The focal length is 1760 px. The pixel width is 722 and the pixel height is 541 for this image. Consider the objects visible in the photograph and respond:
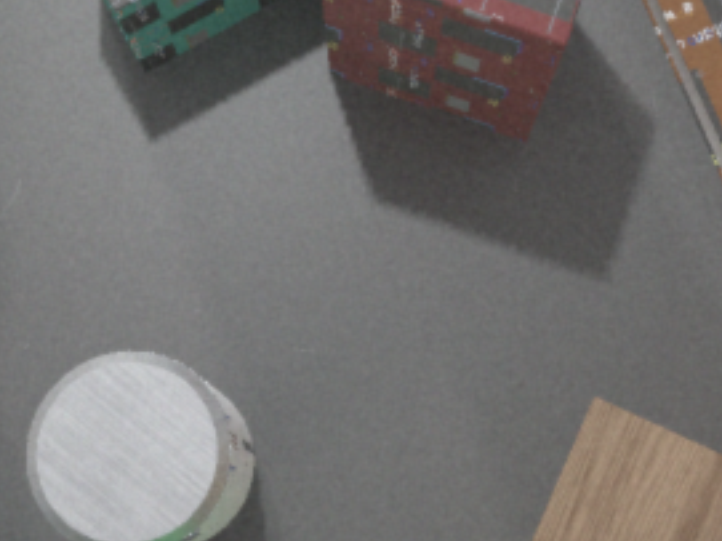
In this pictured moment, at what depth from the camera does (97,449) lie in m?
0.573

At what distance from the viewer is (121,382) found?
1.889ft

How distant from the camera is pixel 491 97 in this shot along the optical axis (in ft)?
2.157

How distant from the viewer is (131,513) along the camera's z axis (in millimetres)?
570

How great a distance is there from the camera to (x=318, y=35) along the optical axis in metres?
0.717
